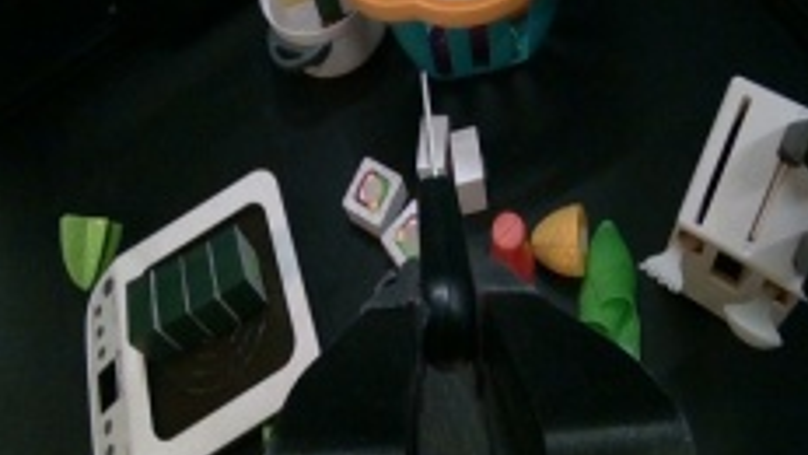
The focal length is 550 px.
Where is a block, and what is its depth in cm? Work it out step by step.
Location: (376, 194)
Edges: (350, 185), (397, 209)
Size in the image = √((397 − 350)² + (209 − 185)²) = 53 px
Physical size ≈ 4.0 cm
Distance = focal length × physical size / size in the image = 550 × 4.0 / 53 = 41.5 cm
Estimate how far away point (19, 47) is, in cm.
60.5
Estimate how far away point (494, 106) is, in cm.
45.5
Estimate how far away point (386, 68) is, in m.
0.491
